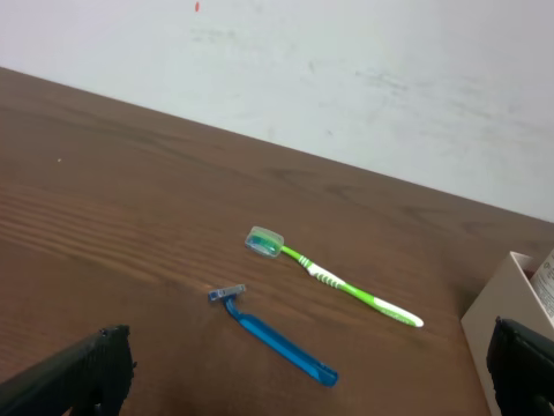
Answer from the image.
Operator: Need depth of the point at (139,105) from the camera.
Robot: 61.0cm
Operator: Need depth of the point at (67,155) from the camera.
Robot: 44.6cm
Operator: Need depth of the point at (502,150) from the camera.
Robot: 56.8cm
